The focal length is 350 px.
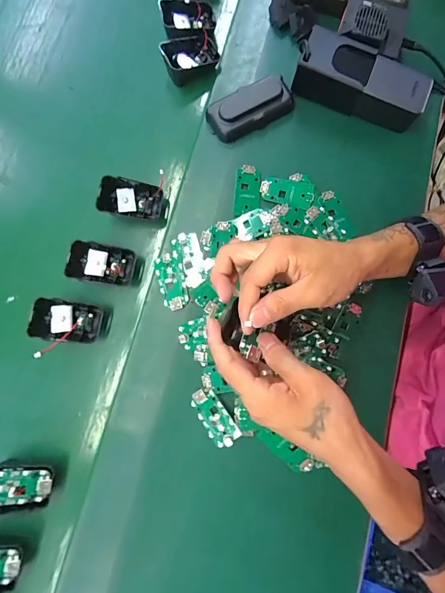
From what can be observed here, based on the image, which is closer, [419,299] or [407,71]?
[419,299]

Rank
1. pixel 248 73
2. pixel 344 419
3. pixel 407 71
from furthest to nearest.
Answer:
1. pixel 248 73
2. pixel 407 71
3. pixel 344 419

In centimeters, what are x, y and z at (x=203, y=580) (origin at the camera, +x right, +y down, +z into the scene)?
(-1.4, 27.8, 40.5)

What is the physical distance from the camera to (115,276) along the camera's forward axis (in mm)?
414

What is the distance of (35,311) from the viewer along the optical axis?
0.396 meters

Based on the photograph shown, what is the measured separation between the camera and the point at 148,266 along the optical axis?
16.82 inches

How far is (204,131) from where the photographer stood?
40.9 centimetres

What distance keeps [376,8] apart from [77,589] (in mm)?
701

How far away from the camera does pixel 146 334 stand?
1.331 ft

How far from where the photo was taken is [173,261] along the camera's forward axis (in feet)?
1.332

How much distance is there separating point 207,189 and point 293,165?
0.376 feet

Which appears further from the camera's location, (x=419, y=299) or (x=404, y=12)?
(x=404, y=12)

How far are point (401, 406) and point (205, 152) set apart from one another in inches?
15.45

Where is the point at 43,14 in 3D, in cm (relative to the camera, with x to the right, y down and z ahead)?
(-24.8, -39.7, 45.3)

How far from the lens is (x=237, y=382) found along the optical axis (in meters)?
0.286

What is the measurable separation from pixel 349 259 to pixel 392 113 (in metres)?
0.223

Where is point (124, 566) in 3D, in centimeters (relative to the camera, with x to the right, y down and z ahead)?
(-9.2, 26.0, 40.5)

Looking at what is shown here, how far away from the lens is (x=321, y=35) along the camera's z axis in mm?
341

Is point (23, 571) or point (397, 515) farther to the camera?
point (23, 571)

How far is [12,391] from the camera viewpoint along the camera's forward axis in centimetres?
47.0

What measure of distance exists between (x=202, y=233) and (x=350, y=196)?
200 millimetres

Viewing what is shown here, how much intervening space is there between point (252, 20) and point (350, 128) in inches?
7.87

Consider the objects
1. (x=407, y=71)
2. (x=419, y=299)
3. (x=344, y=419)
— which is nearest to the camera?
(x=344, y=419)
